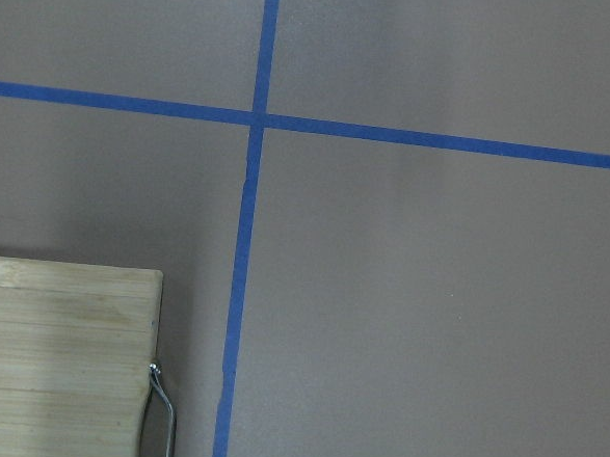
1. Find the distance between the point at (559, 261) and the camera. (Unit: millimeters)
369 mm
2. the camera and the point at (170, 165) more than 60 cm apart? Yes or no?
no
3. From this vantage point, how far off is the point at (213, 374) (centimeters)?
35 cm
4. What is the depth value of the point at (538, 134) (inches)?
15 in
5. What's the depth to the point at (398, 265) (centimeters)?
36 cm
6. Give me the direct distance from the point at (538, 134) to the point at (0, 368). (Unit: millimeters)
420 mm
